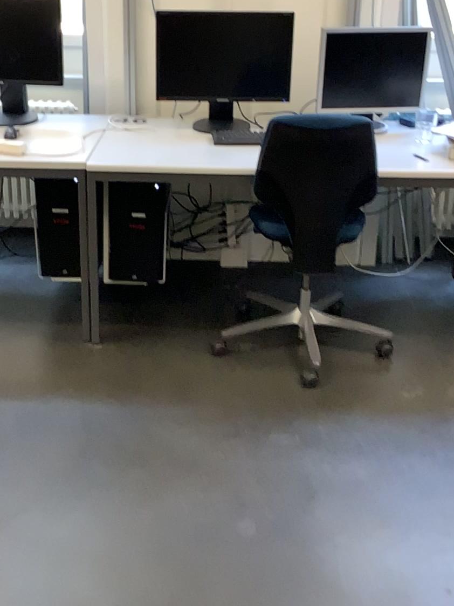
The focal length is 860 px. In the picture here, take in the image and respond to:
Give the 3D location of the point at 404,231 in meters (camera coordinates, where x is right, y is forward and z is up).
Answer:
(0.86, 4.17, 0.35)

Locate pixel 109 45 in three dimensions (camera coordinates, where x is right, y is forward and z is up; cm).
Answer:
(-52, 373, 114)

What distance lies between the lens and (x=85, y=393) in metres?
3.01

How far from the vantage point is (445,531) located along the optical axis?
2.41 meters

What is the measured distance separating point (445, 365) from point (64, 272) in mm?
1565

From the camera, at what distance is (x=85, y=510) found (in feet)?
7.98

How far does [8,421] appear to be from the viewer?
282 cm

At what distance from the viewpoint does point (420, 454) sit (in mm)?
2732

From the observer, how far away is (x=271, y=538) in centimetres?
236

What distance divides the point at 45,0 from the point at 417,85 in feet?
5.20

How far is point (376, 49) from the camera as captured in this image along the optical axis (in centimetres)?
346

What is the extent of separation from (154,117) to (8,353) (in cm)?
122

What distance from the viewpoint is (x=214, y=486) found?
255 centimetres

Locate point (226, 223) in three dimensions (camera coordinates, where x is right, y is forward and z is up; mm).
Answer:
(0, 4040, 374)

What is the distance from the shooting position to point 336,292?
12.4ft
